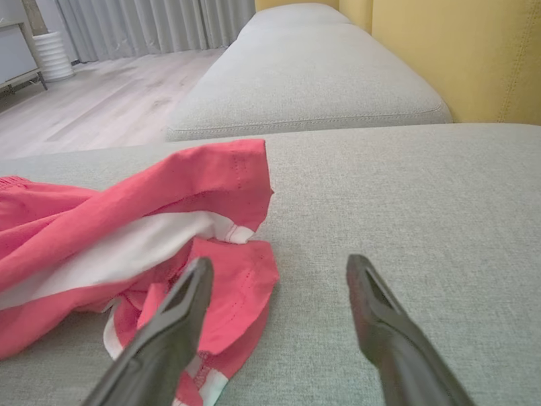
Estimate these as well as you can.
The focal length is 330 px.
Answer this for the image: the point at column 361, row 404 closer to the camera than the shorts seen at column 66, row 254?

Yes.

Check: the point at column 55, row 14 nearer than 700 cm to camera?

Yes.

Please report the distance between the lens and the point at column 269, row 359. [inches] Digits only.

6.8

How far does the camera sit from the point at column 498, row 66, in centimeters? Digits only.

52.2

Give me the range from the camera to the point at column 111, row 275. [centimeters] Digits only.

17.9

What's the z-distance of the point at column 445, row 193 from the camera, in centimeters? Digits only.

28.2

